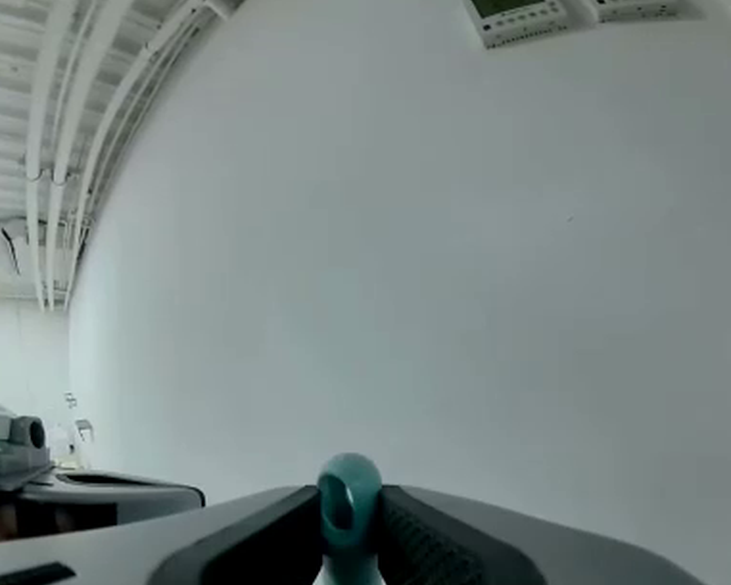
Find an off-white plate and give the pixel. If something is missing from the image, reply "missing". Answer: missing
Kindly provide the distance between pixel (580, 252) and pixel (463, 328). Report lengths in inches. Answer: 4.0 in
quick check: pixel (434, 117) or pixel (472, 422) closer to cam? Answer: pixel (472, 422)
